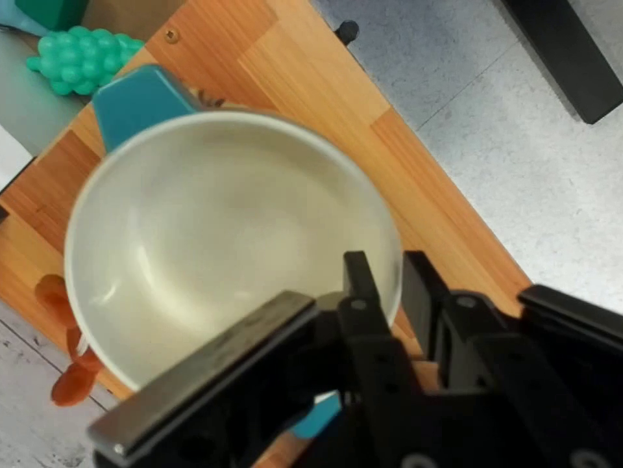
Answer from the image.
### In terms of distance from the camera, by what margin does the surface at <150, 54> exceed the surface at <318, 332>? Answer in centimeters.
11.7

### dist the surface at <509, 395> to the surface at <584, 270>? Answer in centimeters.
95.5

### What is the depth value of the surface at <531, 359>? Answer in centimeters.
9.6

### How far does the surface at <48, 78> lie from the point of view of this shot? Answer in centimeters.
31.4

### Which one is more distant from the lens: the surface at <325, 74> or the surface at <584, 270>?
surface at <584, 270>

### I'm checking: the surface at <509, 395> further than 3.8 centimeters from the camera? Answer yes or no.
yes

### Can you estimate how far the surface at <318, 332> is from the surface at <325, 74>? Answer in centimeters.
15.9

